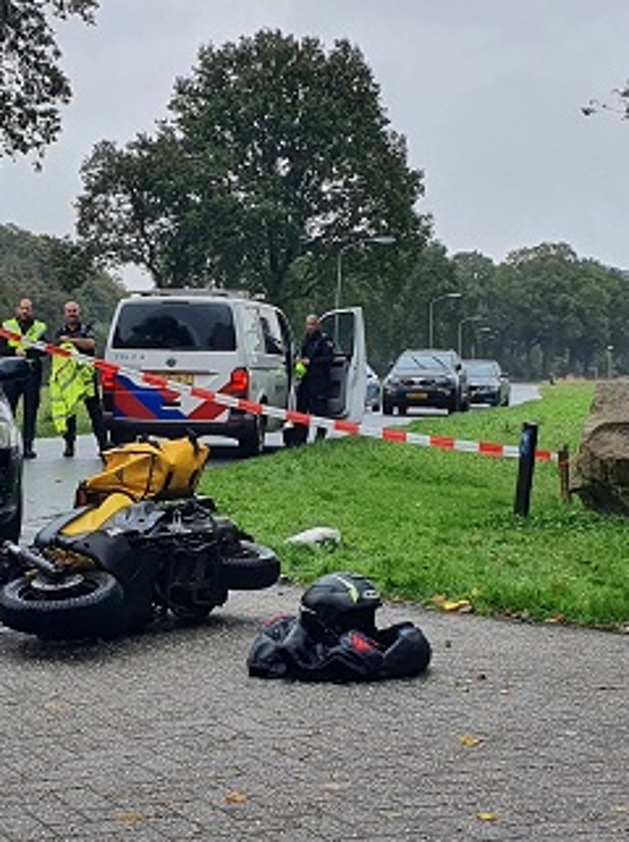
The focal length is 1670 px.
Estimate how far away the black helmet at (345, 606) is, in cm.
711.3
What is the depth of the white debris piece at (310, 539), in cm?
1145.3
